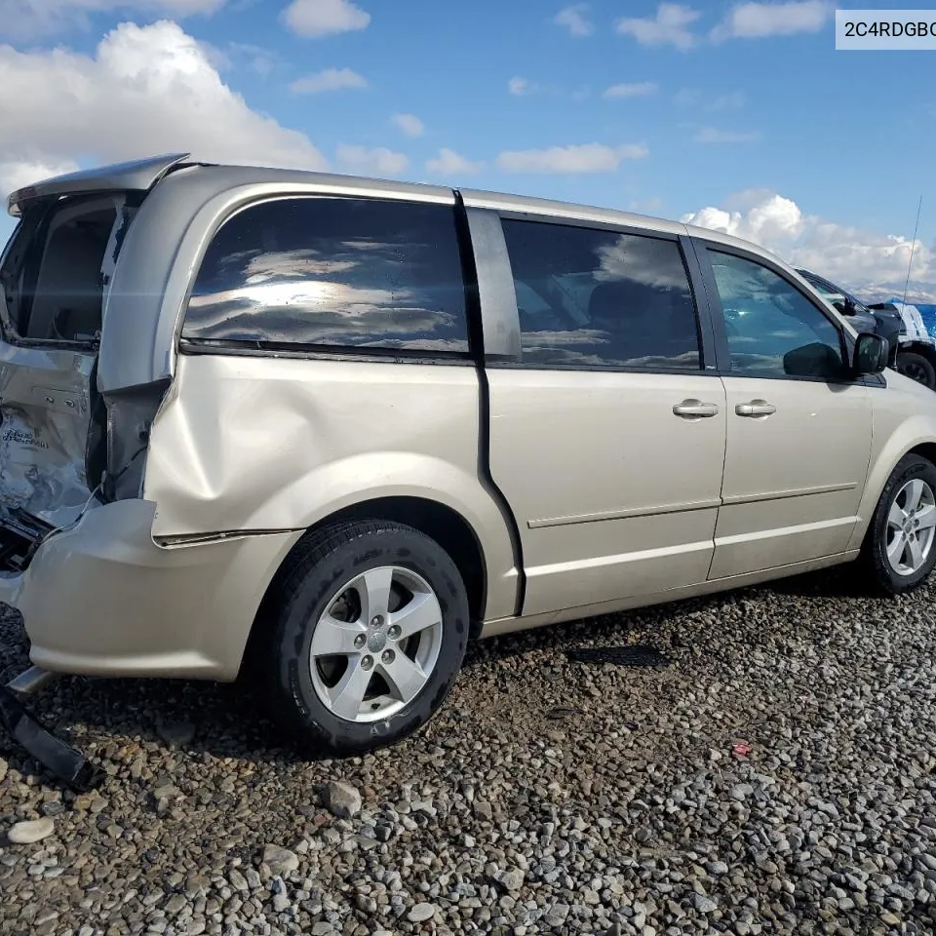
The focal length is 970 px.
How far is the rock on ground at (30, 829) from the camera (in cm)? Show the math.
Endpoints: (7, 836), (54, 827)
Real span ~ 13.4 cm
Apparent span = sqrt((54 - 7)**2 + (836 - 827)**2) = 48 px
Distance = focal length * real span / apparent span = 970 * 13.4 / 48 = 270.8 cm
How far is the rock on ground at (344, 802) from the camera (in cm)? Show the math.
Endpoints: (322, 799), (362, 799)
Real span ~ 11.8 cm
Apparent span = 362 - 322 = 40 px
Distance = focal length * real span / apparent span = 970 * 11.8 / 40 = 286.1 cm
